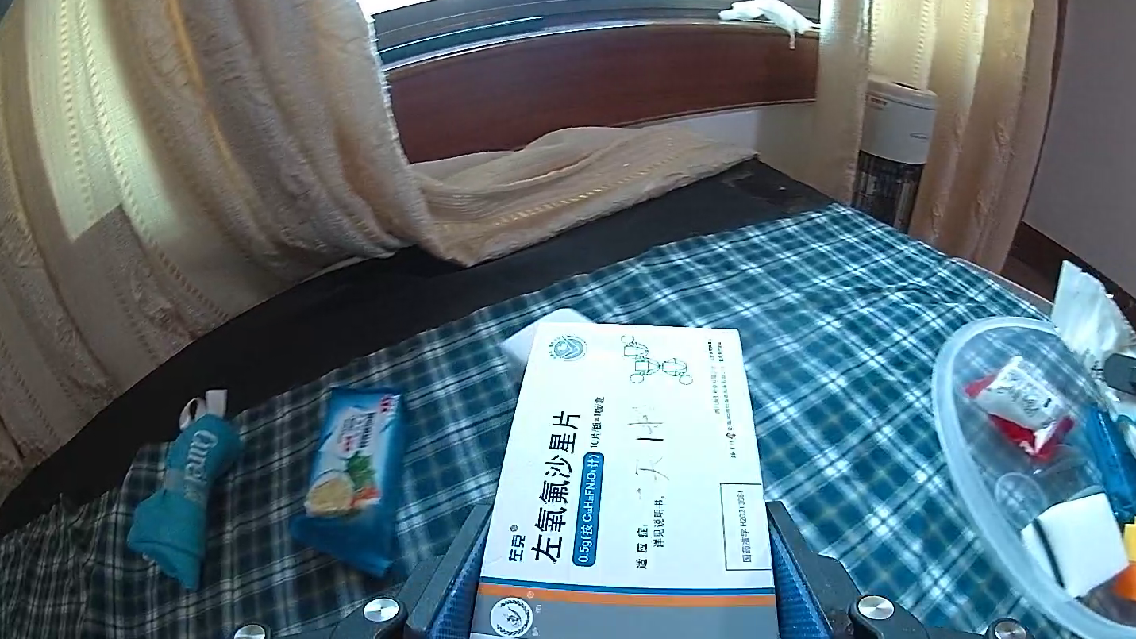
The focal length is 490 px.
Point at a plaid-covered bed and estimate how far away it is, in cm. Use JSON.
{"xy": [828, 318], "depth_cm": 30.5}
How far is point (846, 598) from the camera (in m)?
0.08
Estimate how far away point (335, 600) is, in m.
0.18
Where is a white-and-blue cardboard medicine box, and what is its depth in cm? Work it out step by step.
Position in the image: (629, 501)
Edges: (495, 497), (766, 507)
Apparent size = √((766 − 495)² + (507 − 497)²) = 271 px
True size ≈ 6.3 cm
Distance from the camera = focal length × true size ÷ apparent size = 490 × 6.3 ÷ 271 = 11.4 cm
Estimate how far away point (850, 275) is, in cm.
34.5
